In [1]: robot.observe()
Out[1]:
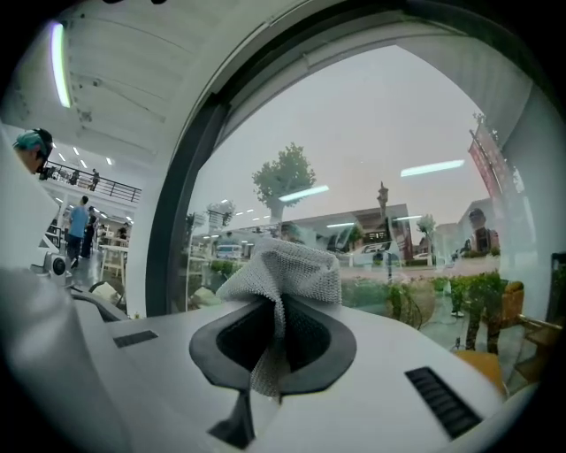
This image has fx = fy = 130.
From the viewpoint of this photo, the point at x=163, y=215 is 0.596 m away.
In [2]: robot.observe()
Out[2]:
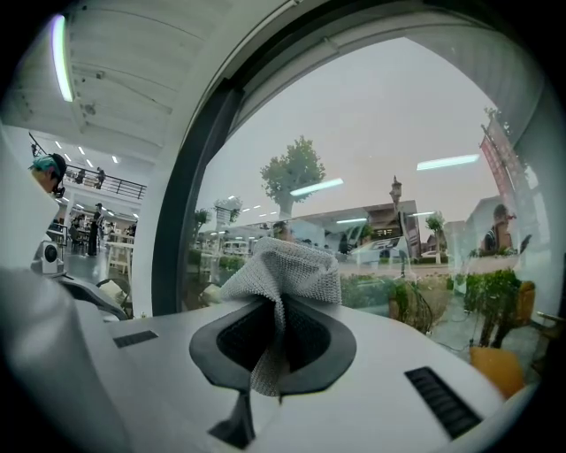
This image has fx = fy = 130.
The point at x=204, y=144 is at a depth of 0.659 m.
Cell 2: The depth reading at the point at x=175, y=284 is 0.504 m.
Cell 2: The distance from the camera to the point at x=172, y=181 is 0.531 m.
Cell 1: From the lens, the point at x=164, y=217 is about 0.599 m away.
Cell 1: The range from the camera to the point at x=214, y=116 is 0.847 m.
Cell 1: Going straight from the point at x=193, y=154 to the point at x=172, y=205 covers 0.382 m.
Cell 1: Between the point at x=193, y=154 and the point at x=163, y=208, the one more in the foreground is the point at x=163, y=208.
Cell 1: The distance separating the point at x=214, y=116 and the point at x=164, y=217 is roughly 0.902 m.
